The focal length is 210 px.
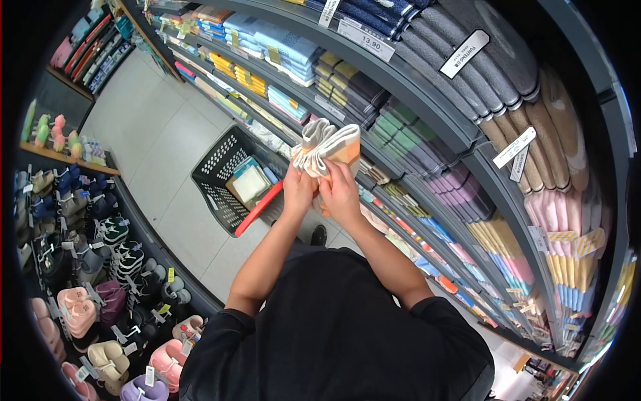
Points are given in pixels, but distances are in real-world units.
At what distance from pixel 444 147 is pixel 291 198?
32.3cm

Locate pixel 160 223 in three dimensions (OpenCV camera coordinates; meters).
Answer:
(-1.626, 0.176, 1.478)

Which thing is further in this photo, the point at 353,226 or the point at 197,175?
the point at 197,175

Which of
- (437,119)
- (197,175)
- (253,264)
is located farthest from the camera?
(197,175)

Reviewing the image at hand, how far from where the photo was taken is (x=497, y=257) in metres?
0.53

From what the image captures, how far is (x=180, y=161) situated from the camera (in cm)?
185.4

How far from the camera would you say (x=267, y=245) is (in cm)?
39.3

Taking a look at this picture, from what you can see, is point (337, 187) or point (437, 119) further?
point (337, 187)

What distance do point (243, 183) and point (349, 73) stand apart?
1105 millimetres

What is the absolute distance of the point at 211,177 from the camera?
1.13 metres

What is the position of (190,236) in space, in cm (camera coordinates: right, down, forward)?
(-120.3, 27.4, 147.6)

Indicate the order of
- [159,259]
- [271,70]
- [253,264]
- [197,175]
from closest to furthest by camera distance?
1. [253,264]
2. [271,70]
3. [197,175]
4. [159,259]

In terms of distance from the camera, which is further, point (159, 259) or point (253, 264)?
point (159, 259)

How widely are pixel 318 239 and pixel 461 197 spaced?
114.0cm

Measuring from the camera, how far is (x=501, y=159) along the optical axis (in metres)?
0.23

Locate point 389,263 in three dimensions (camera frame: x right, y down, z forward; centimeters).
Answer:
(12.6, 12.0, 39.8)

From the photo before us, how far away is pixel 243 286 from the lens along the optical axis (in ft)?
1.19

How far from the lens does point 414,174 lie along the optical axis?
509 mm

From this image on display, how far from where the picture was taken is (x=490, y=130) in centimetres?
24.7

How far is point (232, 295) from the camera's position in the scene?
1.152 ft

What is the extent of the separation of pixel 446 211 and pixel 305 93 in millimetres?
546

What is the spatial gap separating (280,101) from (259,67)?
0.20 meters

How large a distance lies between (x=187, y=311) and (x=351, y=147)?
5.694ft
